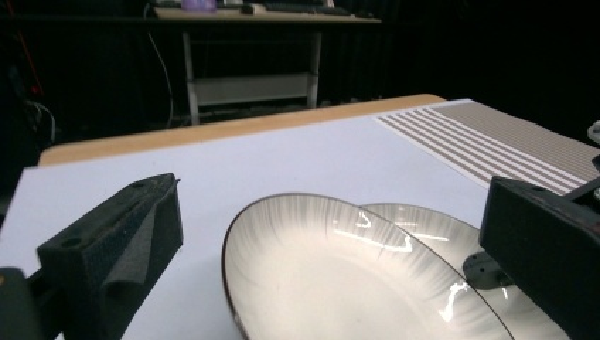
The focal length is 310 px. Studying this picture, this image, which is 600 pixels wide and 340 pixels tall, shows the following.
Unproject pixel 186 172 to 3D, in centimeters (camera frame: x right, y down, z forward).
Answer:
(-14.1, 0.2, 37.8)

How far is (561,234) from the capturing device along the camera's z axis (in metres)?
0.066

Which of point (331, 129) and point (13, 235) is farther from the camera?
point (331, 129)

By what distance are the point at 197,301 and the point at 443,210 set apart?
27.2 cm

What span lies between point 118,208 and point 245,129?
44.9 cm

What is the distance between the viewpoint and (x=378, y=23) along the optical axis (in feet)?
4.265

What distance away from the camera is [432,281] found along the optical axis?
229mm

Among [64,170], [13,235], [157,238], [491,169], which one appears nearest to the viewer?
[157,238]

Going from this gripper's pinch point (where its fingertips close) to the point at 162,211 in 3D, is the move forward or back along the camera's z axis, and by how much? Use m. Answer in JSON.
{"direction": "back", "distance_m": 0.035}

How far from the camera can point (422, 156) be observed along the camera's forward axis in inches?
17.66

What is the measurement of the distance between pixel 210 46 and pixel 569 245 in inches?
68.50

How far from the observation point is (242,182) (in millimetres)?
369

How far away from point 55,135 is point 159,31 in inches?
38.85

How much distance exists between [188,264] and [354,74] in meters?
1.996

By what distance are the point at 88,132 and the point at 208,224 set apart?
1680 millimetres

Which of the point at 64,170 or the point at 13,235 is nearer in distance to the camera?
the point at 13,235

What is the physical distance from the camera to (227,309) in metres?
0.228

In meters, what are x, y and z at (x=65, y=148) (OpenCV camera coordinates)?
(-0.341, -0.033, 0.443)

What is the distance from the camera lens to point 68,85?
1487 millimetres

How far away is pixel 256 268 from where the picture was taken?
0.182 m

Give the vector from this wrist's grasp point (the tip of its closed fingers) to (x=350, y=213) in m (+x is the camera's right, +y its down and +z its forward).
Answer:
(0.031, 0.028, 0.140)

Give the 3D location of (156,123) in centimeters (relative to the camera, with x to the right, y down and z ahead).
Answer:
(-77.1, -24.9, 163.9)

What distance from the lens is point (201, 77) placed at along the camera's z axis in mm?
1651

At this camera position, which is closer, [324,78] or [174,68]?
[174,68]

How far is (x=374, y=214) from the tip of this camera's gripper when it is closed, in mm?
158

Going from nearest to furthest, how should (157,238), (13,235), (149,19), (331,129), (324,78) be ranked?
(157,238), (13,235), (331,129), (149,19), (324,78)

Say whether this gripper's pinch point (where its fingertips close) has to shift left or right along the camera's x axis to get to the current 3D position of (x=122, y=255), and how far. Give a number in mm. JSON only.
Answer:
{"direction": "left", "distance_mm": 46}
